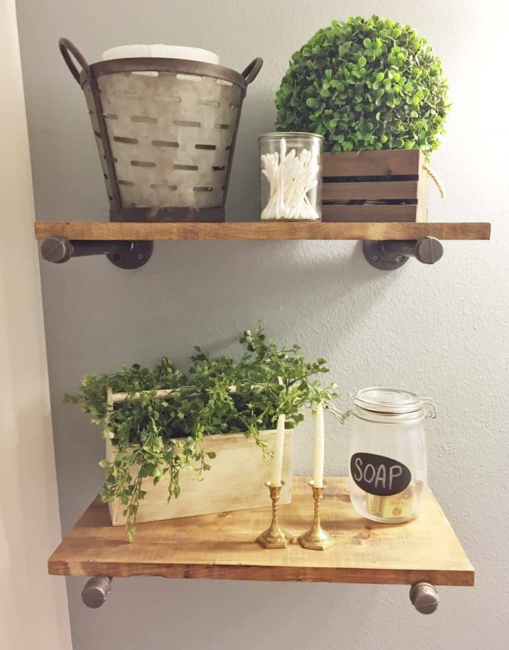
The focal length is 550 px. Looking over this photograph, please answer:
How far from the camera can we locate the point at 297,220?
0.68 m

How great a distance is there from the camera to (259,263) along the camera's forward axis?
89 centimetres

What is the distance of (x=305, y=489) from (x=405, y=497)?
169 millimetres

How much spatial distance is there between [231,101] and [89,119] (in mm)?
286

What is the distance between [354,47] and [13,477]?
79cm

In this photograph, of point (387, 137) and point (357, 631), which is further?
point (357, 631)

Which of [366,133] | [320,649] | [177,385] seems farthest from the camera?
[320,649]

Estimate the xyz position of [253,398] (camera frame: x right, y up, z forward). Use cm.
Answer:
(0, -11, 81)

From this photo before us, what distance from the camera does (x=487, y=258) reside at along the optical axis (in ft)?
2.88

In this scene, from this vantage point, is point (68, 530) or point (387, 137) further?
point (68, 530)

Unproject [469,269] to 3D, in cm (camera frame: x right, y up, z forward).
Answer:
(35, 9, 88)

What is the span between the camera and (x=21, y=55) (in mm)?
847

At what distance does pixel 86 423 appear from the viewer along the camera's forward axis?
95cm

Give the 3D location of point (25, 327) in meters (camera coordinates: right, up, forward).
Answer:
(-0.36, 0.00, 0.87)

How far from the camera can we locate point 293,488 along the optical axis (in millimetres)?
897

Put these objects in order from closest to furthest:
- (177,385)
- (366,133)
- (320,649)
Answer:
1. (366,133)
2. (177,385)
3. (320,649)

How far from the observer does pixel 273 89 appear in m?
0.84

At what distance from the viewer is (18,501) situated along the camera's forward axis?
0.86 metres

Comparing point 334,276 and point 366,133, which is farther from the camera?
point 334,276

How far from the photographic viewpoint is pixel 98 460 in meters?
0.95

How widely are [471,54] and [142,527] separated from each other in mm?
857

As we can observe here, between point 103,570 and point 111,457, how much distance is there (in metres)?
0.15

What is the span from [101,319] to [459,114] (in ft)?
2.15
